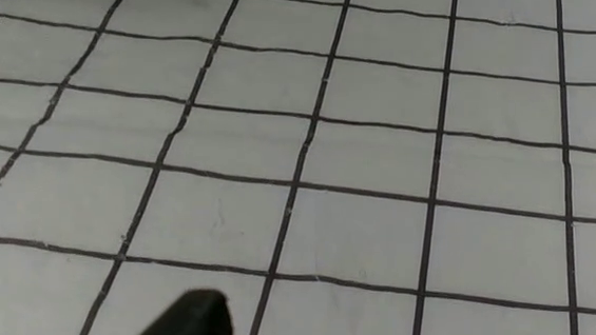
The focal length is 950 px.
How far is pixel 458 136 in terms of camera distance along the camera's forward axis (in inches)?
14.03

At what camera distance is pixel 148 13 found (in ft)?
1.372

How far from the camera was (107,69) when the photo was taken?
0.389 m

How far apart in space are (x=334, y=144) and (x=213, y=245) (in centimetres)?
6.4

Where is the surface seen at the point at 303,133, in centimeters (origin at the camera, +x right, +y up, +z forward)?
(0.2, 1.3, 35.9)

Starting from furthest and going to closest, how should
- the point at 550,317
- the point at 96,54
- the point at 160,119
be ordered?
the point at 96,54, the point at 160,119, the point at 550,317

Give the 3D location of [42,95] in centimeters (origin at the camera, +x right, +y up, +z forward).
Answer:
(-9.5, 2.8, 37.6)

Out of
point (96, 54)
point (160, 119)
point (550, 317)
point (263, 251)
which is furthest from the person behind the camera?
point (96, 54)

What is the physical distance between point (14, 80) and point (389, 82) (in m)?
0.144

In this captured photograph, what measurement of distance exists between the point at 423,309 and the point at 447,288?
0.012 m

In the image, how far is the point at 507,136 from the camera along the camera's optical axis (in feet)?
1.168

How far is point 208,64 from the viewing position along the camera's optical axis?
1.286ft

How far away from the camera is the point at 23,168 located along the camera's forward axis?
1.134 feet

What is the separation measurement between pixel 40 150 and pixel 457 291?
0.156 metres

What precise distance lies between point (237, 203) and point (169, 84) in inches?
2.85

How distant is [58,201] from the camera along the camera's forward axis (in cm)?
33.3

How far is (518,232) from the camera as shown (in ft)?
1.051

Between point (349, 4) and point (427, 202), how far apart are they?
12.9cm

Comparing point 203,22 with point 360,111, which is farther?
point 203,22

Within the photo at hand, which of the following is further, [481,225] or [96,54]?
[96,54]

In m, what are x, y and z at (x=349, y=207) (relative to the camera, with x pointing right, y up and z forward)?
(0.018, -0.014, 0.330)

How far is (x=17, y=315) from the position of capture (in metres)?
0.298
